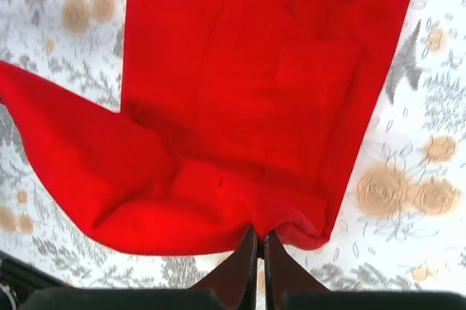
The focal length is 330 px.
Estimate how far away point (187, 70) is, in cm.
30.6
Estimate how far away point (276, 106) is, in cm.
27.9
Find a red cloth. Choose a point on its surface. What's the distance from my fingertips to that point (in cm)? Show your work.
Where the fingertips would meet: at (261, 233), depth: about 14.9 cm
Red cloth: at (252, 86), depth: about 28.3 cm
Forward = object depth - fingertip depth = 28.3 - 14.9 = 13.4 cm
Right of the fingertips: about -0.9 cm
Down from the fingertips: about -11.1 cm
Distance = sqrt(forward^2 + right^2 + down^2) = sqrt(13.4^2 + (-0.9)^2 + (-11.1)^2) = 17.4 cm
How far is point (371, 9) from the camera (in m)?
0.24
